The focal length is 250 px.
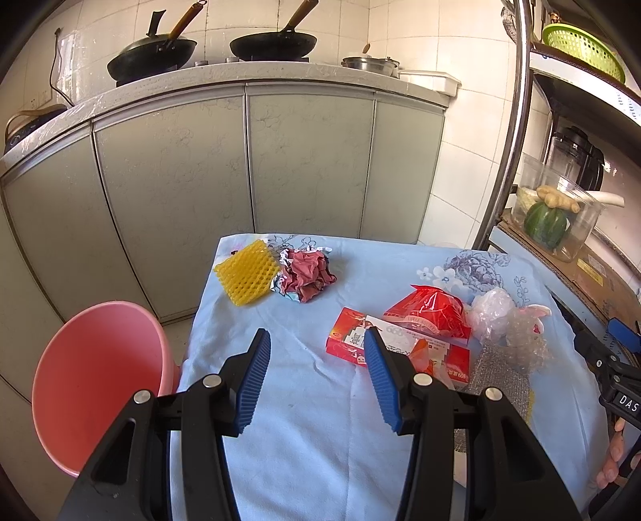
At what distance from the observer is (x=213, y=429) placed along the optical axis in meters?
0.06

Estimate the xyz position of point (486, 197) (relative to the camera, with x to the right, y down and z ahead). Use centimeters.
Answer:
(63.4, -28.2, 74.7)

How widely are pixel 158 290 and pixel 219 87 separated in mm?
606

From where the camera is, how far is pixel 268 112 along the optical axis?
520mm

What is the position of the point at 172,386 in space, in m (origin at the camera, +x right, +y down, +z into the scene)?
(-0.127, 0.099, 0.169)

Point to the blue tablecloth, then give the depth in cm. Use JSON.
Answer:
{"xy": [312, 400], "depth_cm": 18.6}

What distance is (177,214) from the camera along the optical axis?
565 millimetres

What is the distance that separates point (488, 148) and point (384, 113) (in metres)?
0.41

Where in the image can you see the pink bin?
(96, 380)

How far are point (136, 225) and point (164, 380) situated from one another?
1.768 feet

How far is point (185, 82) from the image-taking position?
0.37 metres

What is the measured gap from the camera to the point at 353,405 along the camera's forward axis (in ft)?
0.60

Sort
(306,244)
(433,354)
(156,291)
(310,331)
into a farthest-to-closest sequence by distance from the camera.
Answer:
(156,291) → (306,244) → (310,331) → (433,354)

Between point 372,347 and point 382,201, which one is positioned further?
point 382,201

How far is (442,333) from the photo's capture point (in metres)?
0.20

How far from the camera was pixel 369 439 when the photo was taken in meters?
0.16

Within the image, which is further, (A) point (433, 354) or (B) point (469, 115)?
(B) point (469, 115)

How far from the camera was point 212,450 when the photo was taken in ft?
0.15

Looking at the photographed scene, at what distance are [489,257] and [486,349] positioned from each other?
0.22 metres
